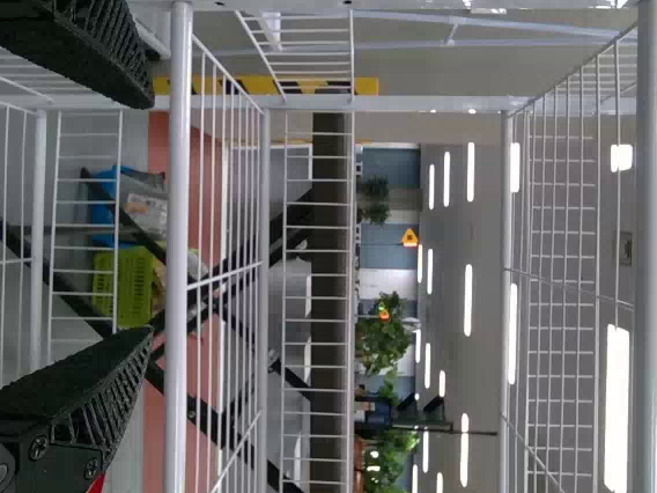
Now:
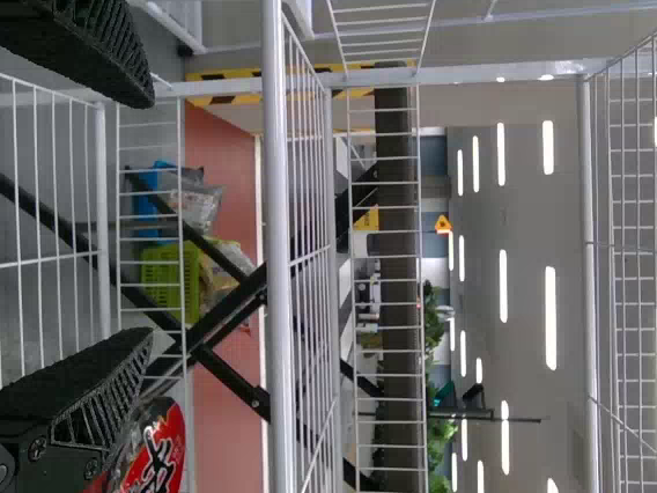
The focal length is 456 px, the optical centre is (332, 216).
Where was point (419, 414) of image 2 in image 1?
[343, 429]
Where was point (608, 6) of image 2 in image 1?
[565, 38]
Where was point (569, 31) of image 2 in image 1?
[528, 60]
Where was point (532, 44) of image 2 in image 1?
[493, 70]
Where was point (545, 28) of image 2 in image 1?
[506, 55]
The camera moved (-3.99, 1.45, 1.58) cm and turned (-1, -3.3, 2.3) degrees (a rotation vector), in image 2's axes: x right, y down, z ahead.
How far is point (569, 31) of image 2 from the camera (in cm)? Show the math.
Same point in image 1: (528, 60)
Lens distortion: small
With the camera's turn undone = (528, 60) rotated by (1, 3.3, -2.3) degrees = (554, 38)
Disparity in x = 554 - 569 = -15 px
Pixels from centre = 554 - 332 = 222 px
Depth = (focal length × move right - pixels from centre × move ahead) / disparity = (456 × (-3.99) - 222 × 1.58) / (-15) = (-1819.44 - 350.76) / (-15) = -2170.2 / (-15) = 144.7 cm
